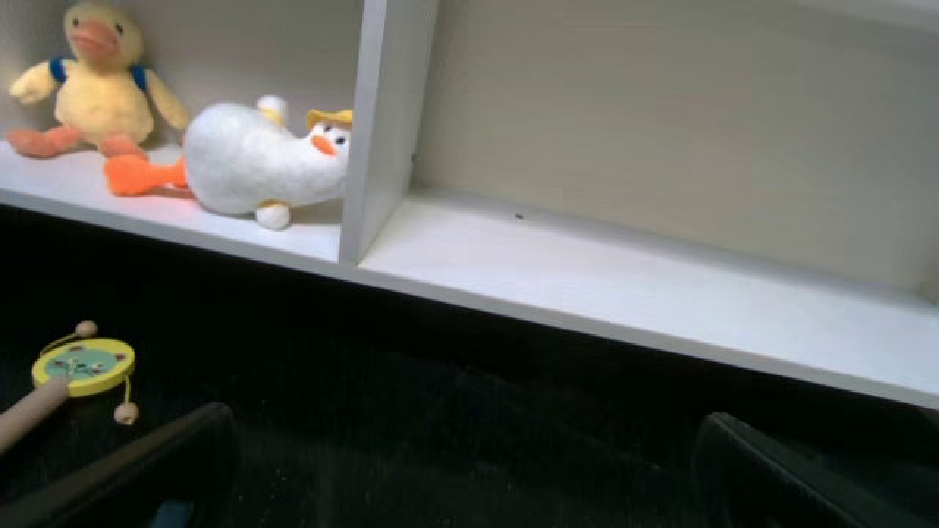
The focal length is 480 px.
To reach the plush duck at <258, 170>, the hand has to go left.
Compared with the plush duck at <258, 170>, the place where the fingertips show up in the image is lower.
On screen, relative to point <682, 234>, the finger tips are lower.
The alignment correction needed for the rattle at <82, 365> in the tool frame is 23.3 centimetres to the left and 11.2 centimetres down.
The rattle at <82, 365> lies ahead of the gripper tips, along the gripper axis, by 14.6 centimetres.
